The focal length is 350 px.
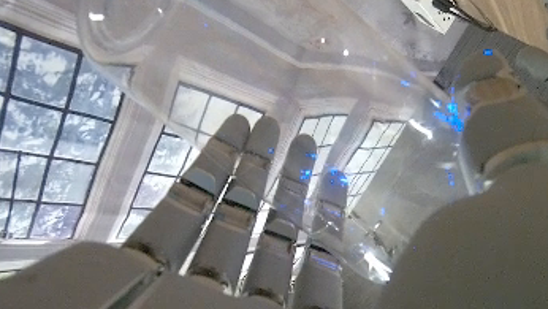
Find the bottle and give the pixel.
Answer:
(233, 11)

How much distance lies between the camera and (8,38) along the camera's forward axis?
36.8 centimetres

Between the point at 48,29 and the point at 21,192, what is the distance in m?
0.195

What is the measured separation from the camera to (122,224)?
56.2cm

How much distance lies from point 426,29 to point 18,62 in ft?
2.398

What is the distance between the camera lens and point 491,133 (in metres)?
0.080

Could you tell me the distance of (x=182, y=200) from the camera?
0.115 metres

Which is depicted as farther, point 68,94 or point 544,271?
point 68,94

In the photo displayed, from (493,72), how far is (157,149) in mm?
481

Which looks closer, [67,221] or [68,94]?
[68,94]

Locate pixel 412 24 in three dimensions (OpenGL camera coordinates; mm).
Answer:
(286, 239, -757)

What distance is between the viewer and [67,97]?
1.378 ft

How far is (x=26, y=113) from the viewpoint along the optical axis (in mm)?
407

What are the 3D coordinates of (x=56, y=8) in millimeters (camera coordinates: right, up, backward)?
(-213, 128, -379)

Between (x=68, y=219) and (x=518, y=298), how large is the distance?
1.866 ft

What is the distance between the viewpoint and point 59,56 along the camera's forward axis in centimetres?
39.8

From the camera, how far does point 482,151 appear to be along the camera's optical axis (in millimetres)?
80
